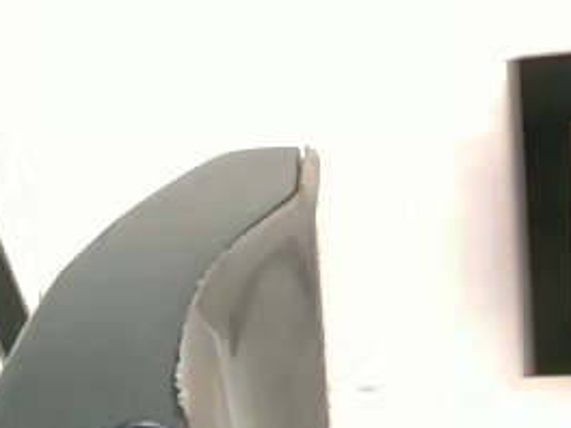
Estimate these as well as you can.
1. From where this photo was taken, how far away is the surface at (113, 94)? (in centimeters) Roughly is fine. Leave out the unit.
25
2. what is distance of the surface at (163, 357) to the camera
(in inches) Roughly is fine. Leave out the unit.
3
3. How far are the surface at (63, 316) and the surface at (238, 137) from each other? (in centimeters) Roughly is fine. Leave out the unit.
17
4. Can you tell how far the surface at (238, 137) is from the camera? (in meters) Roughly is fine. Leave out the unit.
0.25
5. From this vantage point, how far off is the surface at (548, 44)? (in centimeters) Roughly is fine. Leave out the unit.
22
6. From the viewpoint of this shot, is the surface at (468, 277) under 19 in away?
yes
